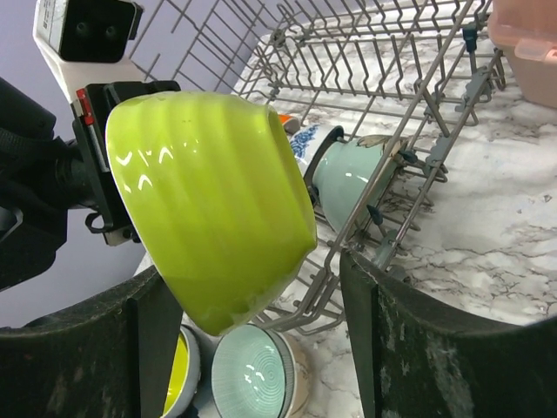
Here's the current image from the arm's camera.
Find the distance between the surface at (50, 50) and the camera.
19 cm.

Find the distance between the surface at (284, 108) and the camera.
64 cm.

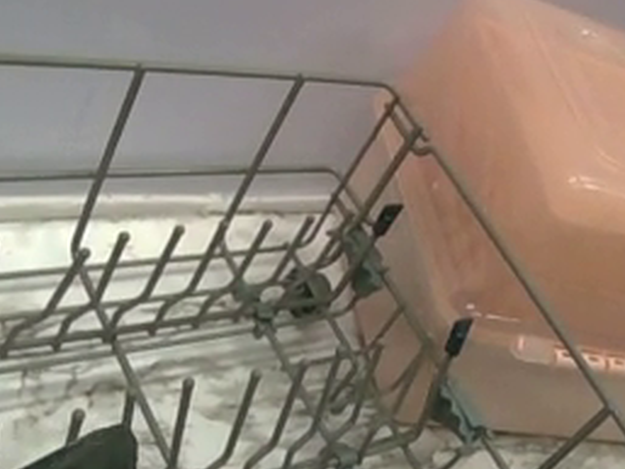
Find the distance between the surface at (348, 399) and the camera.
58 cm.

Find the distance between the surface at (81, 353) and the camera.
54 cm.

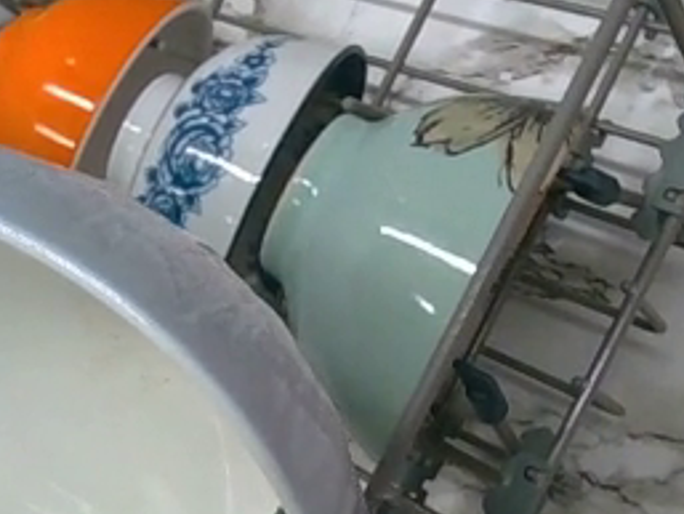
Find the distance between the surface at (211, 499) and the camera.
16 cm.

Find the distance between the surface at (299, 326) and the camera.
30 cm.

